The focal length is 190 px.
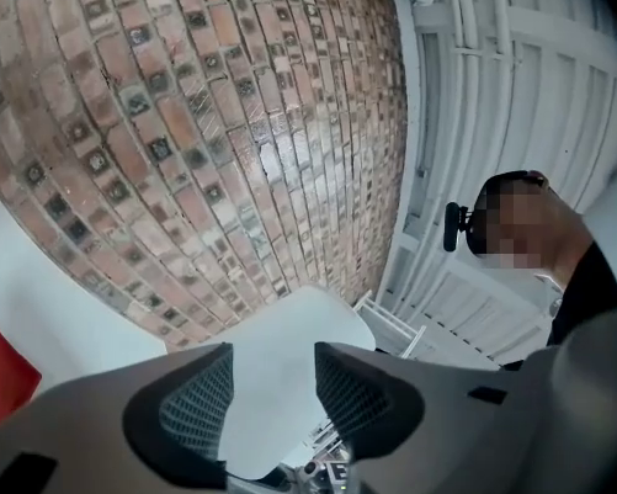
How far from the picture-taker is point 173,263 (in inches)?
16.22

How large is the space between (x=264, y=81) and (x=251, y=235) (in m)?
0.45

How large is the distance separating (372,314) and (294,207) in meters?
1.54

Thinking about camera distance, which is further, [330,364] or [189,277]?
[189,277]

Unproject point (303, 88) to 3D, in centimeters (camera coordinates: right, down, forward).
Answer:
(0.4, -48.1, 46.9)

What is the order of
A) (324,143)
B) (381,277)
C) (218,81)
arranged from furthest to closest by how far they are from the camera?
(381,277) → (324,143) → (218,81)

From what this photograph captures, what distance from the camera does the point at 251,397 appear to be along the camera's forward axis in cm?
12.6

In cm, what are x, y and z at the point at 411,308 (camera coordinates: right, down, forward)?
(150.0, 86.5, 251.3)

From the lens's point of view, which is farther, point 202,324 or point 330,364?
point 202,324

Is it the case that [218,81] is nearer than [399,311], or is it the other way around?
[218,81]

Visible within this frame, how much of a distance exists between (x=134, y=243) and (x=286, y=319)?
1.355 ft

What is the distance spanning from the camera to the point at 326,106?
563 millimetres

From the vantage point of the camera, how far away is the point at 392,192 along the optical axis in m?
1.29

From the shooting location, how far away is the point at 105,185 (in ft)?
0.75

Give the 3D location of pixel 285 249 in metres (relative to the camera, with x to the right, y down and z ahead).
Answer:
(-0.091, 0.010, 0.721)

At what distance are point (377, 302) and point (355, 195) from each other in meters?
2.28

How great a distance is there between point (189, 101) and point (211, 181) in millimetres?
194

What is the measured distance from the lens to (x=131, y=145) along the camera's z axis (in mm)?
240

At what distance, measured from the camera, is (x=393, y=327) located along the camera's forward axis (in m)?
1.61

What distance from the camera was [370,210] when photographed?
112.7 centimetres

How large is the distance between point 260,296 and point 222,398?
27.47 inches

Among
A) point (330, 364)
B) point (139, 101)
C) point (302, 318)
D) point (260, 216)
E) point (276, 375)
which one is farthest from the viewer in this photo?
point (260, 216)

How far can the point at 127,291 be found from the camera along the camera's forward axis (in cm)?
33.7
